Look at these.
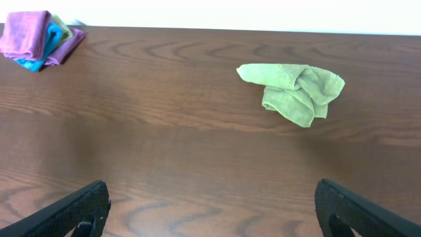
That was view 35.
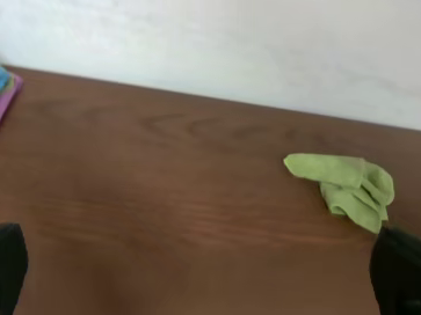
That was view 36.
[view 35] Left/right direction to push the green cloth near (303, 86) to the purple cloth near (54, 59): left.
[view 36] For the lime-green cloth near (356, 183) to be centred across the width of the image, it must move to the left.
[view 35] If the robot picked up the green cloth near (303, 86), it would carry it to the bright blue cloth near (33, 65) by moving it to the left in the frame.
